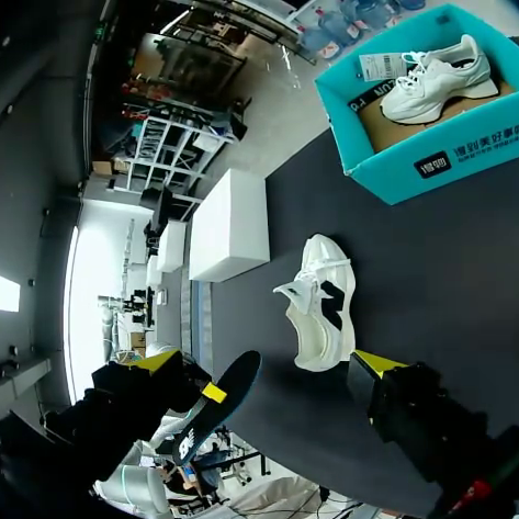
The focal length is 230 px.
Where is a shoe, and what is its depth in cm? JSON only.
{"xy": [322, 302], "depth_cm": 42.0}
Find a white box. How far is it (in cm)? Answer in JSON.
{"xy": [229, 225], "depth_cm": 64.2}
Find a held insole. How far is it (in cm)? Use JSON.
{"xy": [215, 419], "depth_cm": 30.8}
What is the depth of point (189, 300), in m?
1.394
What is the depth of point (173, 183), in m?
4.262
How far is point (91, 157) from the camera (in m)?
3.191
